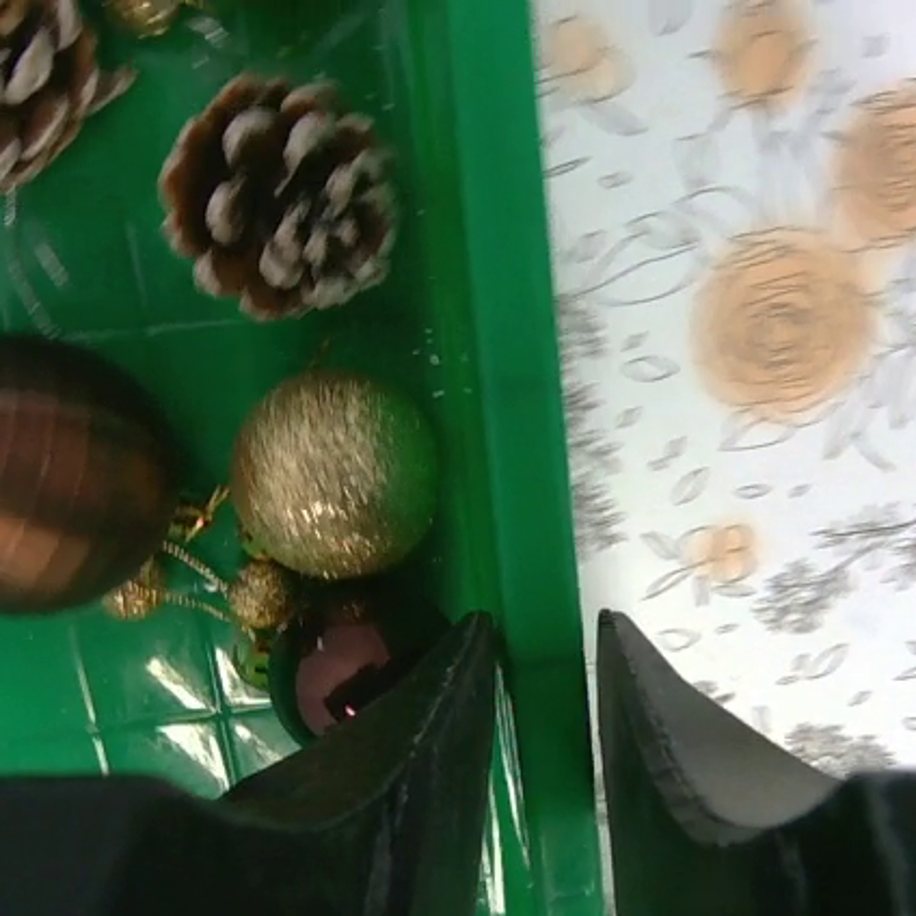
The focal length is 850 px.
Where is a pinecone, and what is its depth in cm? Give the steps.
Position in the image: (275, 189)
Edge pixels: (262, 80), (291, 314)
Size in the image = sqrt((291 - 262)^2 + (314 - 80)^2) = 236 px
Actual size ≈ 3.8 cm
Distance from the camera = focal length * actual size / size in the image = 850 * 3.8 / 236 = 13.7 cm
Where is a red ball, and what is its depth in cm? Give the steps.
Position in the image: (11, 459)
Edge pixels: (15, 335), (15, 612)
Size in the image = 612 - 335 = 277 px
Actual size ≈ 4.5 cm
Distance from the camera = focal length * actual size / size in the image = 850 * 4.5 / 277 = 13.8 cm
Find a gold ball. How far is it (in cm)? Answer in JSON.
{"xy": [262, 595], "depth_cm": 15.7}
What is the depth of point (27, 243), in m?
0.154
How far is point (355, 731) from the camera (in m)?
0.092
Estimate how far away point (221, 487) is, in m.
0.168
